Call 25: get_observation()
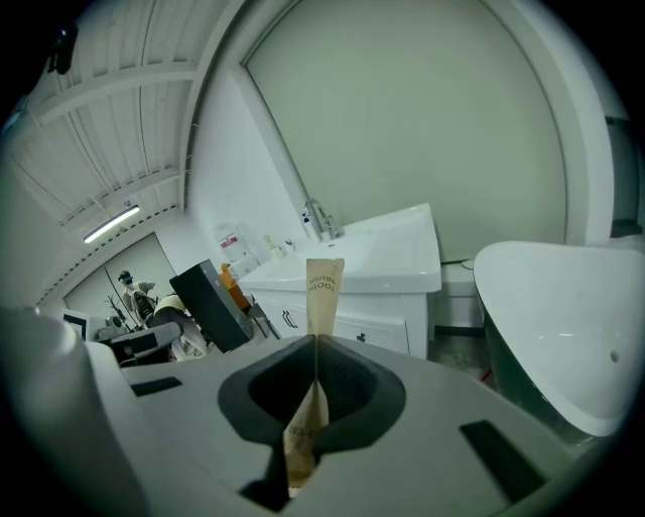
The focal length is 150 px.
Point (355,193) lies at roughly 89.1 centimetres from the camera.
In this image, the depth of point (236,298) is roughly 190.2 centimetres.
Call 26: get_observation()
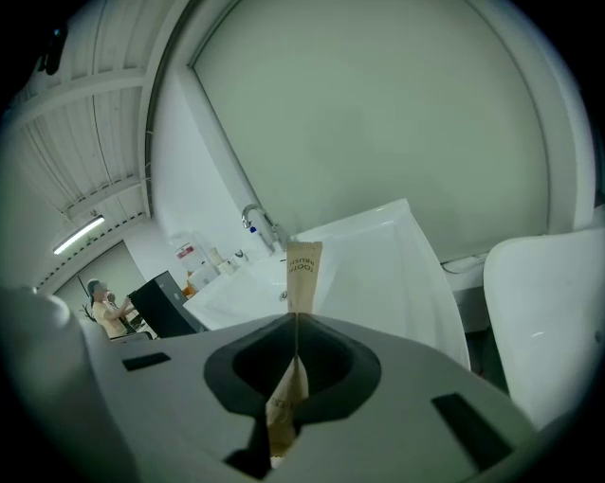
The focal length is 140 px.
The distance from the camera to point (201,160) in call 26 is 75.2 centimetres.
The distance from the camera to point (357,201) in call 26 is 61.9 centimetres.
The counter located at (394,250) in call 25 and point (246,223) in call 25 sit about 153.6 centimetres from each other.
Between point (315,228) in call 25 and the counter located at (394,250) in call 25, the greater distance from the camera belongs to point (315,228) in call 25.
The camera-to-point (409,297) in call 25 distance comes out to 30.9 centimetres.
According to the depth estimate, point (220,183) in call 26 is 76.2 centimetres from the camera.
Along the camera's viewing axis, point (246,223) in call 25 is 151.3 centimetres out.
